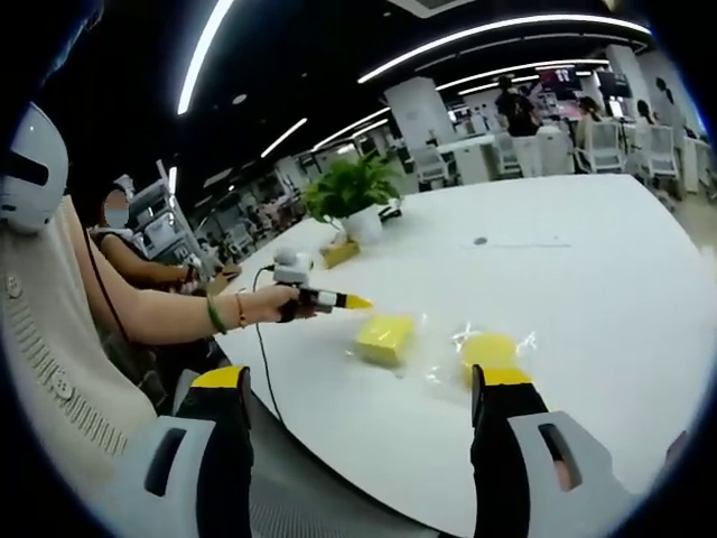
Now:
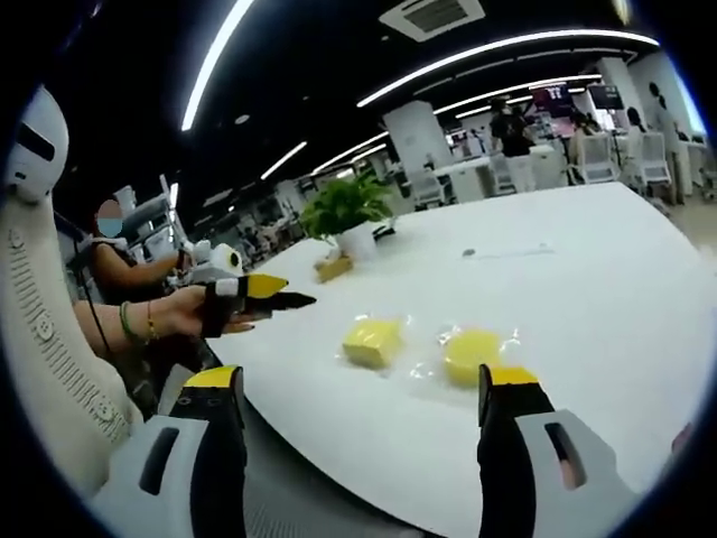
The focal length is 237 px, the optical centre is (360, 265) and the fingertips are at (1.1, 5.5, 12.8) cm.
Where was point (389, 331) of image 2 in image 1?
[404, 329]
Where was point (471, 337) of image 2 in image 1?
[488, 340]
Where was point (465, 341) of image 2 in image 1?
[483, 343]
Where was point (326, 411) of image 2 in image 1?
[342, 413]
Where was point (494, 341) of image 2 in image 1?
[510, 344]
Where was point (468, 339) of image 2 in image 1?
[486, 341]
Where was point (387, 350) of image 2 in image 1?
[402, 350]
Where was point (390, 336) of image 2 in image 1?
[405, 335]
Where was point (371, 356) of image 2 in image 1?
[386, 356]
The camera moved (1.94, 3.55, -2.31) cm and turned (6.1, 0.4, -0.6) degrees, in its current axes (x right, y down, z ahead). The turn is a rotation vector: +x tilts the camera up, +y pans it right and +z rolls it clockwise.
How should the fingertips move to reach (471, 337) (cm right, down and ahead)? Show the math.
In image 1: (488, 340)
Lens distortion: too large to triangulate
Depth ≈ 28.8 cm
Right of the camera ≈ 15.1 cm
Down from the camera ≈ 9.9 cm
Offset = (right, down, depth) - fingertips = (15.1, 9.9, 28.8) - (1.1, 5.5, 12.8) = (14.0, 4.4, 16.0) cm
Would closing now pinch that exact spot? no
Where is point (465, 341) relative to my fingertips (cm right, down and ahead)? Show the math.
In image 1: (483, 343)
Lens distortion: too large to triangulate
Depth ≈ 28.9 cm
Right of the camera ≈ 14.3 cm
Down from the camera ≈ 10.3 cm
Offset = (right, down, depth) - fingertips = (14.3, 10.3, 28.9) - (1.1, 5.5, 12.8) = (13.2, 4.8, 16.1) cm
Would closing now pinch that exact spot? no
